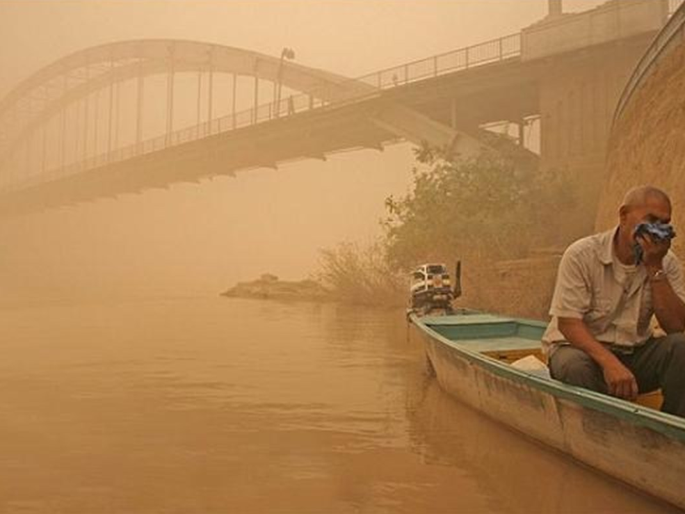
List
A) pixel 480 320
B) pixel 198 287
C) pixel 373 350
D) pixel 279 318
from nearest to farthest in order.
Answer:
pixel 480 320, pixel 373 350, pixel 279 318, pixel 198 287

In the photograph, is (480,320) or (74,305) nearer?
(480,320)

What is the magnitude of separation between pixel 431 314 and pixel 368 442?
20.1ft

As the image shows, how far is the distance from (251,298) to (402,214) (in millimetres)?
9297

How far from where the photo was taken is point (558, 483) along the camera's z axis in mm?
3951

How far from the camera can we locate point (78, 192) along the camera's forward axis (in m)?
48.6

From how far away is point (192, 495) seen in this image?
3683 millimetres

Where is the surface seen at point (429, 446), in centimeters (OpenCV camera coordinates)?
(63, 137, 484)

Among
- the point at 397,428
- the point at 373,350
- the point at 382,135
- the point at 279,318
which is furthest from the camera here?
the point at 382,135

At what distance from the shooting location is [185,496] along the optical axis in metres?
3.67

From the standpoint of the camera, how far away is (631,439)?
3336 mm

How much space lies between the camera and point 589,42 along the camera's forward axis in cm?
1944

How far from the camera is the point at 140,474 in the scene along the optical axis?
159 inches

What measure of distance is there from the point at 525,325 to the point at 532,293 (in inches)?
255

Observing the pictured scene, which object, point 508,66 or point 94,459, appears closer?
point 94,459

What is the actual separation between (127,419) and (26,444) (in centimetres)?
95

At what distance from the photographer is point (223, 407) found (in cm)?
600

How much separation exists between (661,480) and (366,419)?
283cm

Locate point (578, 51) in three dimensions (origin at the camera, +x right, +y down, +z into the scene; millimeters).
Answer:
(6841, -5935, 19364)

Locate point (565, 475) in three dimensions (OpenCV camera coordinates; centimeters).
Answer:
(135, 132, 405)

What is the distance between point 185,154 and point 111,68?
88.8 feet

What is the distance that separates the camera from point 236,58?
47.3 meters
